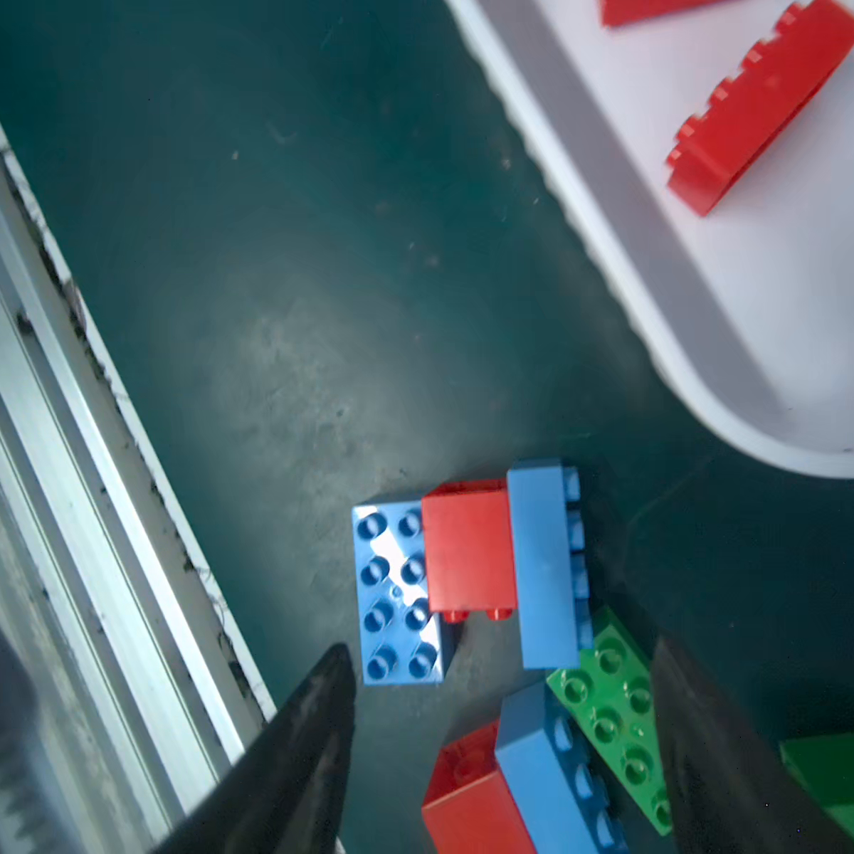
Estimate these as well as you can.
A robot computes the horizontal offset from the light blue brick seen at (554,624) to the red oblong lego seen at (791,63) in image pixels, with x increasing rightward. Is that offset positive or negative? Positive.
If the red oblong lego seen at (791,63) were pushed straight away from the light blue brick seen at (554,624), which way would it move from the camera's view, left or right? Right.
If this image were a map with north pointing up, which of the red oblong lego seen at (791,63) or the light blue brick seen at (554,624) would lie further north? The red oblong lego.
